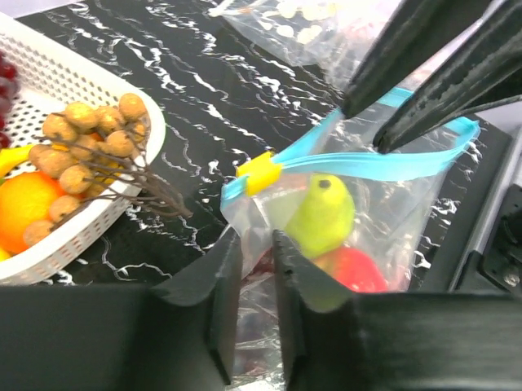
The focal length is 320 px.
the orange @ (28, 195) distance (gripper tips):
21.8 cm
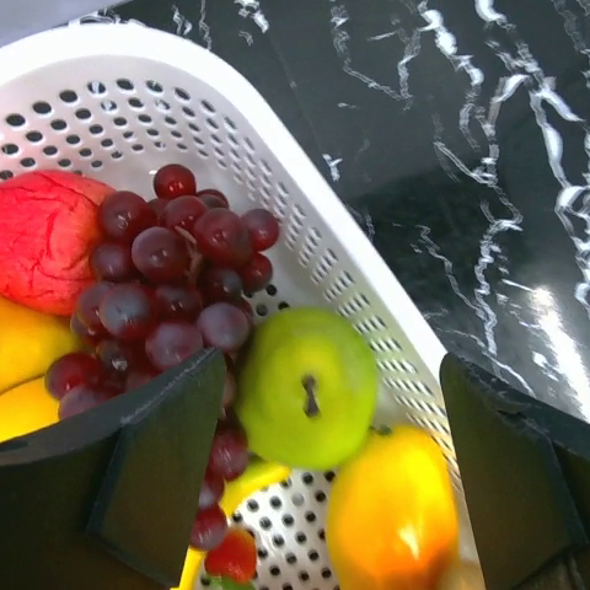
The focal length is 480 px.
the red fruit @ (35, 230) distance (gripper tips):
13.8 cm
